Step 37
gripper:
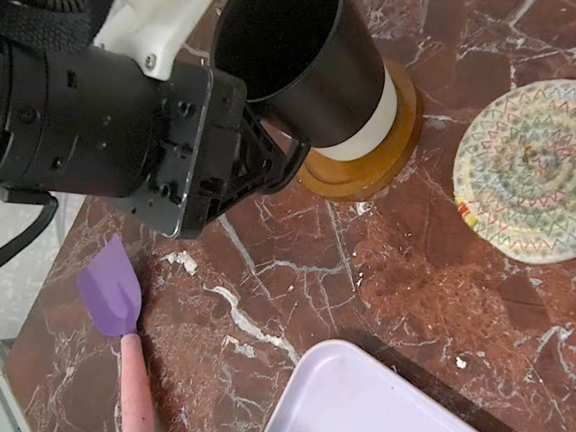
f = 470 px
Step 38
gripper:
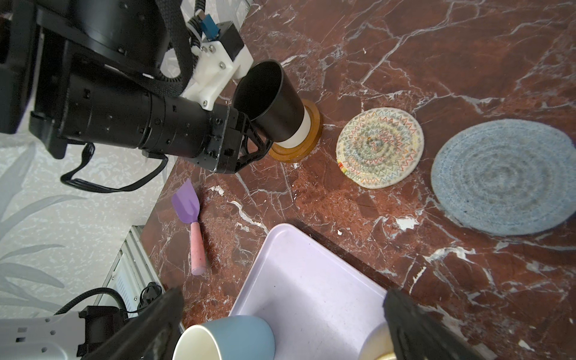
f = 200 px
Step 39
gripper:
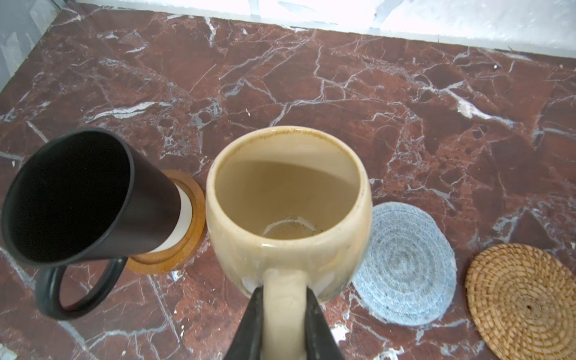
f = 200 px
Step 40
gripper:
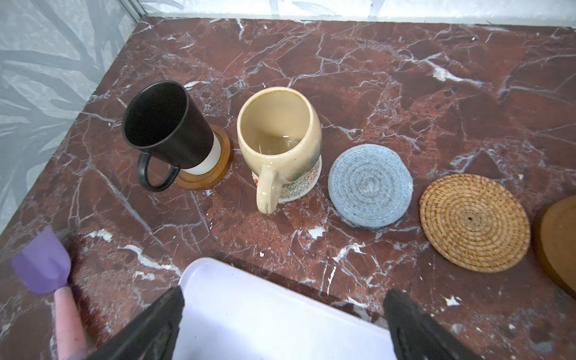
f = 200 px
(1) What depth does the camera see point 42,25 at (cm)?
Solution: 40.9
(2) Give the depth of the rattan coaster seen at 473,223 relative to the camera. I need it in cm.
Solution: 23.3
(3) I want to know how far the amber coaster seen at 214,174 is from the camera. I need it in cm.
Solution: 31.2
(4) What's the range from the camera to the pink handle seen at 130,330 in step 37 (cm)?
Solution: 44.8
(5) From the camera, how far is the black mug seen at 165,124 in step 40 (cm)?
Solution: 29.5
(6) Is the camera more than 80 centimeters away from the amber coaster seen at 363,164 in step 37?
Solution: No
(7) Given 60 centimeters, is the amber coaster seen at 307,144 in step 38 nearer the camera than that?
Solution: Yes
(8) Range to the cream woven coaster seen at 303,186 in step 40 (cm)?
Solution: 28.4
